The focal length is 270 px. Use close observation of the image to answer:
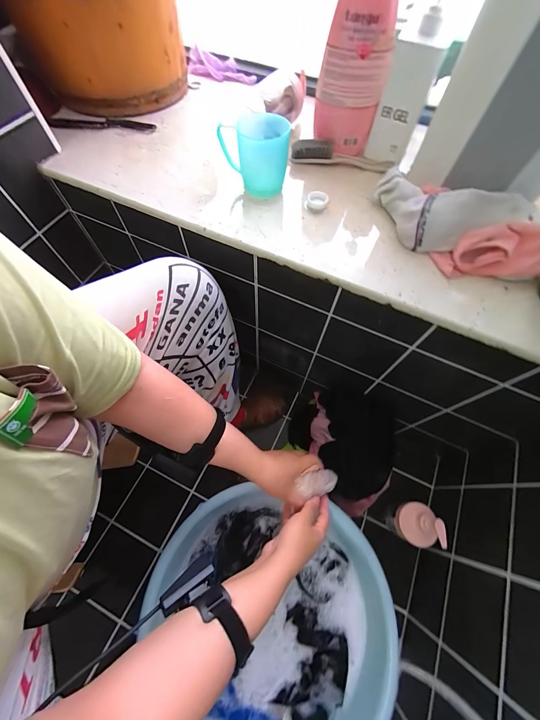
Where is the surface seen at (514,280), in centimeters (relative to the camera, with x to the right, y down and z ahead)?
(36.4, -11.8, 40.4)

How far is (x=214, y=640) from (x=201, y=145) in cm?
77.2

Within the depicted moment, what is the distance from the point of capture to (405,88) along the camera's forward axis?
0.456 meters

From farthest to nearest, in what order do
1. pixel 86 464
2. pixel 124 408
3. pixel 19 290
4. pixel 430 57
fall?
pixel 430 57 → pixel 124 408 → pixel 86 464 → pixel 19 290

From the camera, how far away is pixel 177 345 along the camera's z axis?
0.431 m

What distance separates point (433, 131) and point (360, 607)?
2.924 ft

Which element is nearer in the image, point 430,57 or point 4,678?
point 4,678

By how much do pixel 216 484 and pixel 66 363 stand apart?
22.91 inches

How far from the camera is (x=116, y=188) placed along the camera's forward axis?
48.0 cm

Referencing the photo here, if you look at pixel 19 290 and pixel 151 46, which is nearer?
pixel 19 290

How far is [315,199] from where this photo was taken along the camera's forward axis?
0.473 m

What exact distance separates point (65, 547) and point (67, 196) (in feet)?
2.000

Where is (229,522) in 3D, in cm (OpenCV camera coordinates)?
(-8.8, 35.9, 59.7)

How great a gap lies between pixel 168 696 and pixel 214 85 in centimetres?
104.3

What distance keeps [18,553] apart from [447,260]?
1.911 feet

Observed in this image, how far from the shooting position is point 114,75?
1.743 feet

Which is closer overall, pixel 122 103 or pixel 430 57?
pixel 430 57

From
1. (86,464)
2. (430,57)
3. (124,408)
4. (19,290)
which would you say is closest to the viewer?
(19,290)

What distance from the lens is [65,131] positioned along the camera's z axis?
530 millimetres

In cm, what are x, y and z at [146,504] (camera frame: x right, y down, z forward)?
(-37.4, 43.8, 82.1)

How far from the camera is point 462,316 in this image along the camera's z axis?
38.1 centimetres

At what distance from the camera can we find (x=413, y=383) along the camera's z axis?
0.536 meters

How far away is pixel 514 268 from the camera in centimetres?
38.8
